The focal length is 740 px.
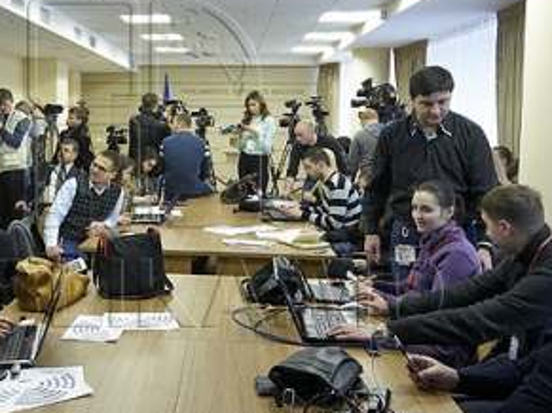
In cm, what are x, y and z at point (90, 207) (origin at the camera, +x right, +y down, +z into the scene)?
(-113, 0, 437)

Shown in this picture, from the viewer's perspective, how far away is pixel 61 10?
25.7 ft

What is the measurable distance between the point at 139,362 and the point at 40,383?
12.4 inches

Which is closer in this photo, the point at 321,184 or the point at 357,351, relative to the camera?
the point at 357,351

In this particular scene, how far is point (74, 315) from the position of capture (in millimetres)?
2546

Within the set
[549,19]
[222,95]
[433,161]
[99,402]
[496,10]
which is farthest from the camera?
[222,95]

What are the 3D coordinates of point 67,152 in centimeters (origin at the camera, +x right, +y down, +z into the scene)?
(-152, -40, 526)

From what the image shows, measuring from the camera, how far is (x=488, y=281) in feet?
8.81

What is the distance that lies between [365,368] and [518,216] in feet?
2.36

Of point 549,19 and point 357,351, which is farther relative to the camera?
point 549,19

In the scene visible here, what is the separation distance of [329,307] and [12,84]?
830 centimetres

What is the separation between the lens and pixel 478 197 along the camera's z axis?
3.83 meters

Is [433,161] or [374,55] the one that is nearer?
[433,161]

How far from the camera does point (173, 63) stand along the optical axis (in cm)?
1364

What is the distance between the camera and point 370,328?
7.70 ft

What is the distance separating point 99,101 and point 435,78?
1109 centimetres

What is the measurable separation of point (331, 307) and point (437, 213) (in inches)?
22.9

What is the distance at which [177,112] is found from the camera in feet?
24.9

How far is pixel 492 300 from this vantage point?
7.80 feet

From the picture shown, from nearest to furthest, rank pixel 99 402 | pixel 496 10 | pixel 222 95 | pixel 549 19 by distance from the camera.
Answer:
pixel 99 402
pixel 549 19
pixel 496 10
pixel 222 95

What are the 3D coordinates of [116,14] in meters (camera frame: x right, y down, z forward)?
(-1.77, -2.13, 8.09)

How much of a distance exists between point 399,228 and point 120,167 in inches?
66.8

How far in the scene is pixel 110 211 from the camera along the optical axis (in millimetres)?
4460
